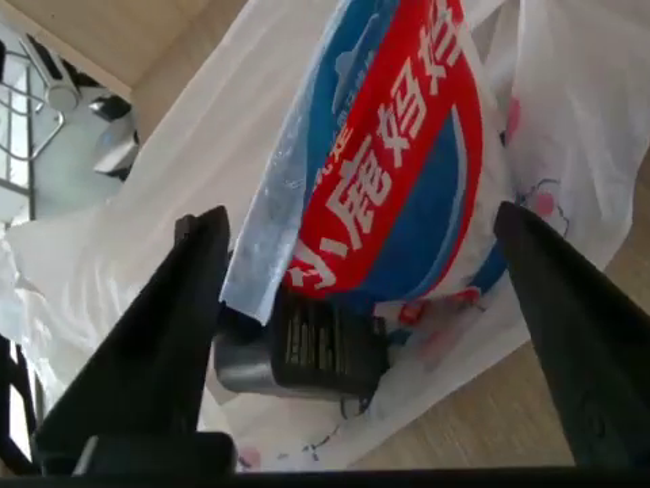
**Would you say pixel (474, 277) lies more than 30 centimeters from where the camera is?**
No.

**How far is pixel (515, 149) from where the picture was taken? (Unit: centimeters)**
19.4 centimeters or so.

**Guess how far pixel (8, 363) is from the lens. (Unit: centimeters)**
Looks like 44.3 centimeters.

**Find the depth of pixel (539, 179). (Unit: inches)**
It's about 7.3 inches away.

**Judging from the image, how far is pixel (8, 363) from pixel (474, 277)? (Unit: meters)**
Close to 0.475 meters.

